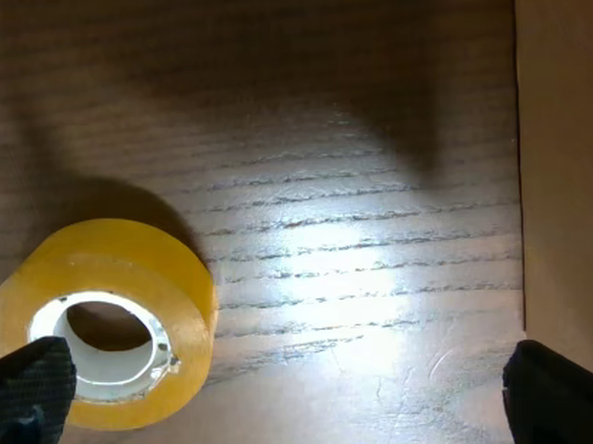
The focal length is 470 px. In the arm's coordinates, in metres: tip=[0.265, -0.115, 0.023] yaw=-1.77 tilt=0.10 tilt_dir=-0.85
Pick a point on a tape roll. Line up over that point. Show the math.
Tape roll: pixel (112, 261)
Where the gripper would land: (274, 275)
Error right in the image ≈ -0.038 m
Error up in the image ≈ 0.015 m
Image right, in the arm's axes = (cos(yaw), sin(yaw)) = (cos(-1.77), sin(-1.77)) = (-0.198, -0.980)
Image up, in the arm's axes = (-sin(yaw), cos(yaw)) = (0.980, -0.198)
Move = error right * image right + error up * image up = -0.038 * (-0.198, -0.980) + 0.015 * (0.980, -0.198) = (0.022, 0.034) m
New position = tip + move = (0.265, -0.115) + (0.022, 0.034) = (0.287, -0.081) m
Distance to move = sqrt(0.022^2 + 0.034^2) = 0.040 m
Lined up to begin with (within 0.02 m)? 0.040 >= 0.02, so no
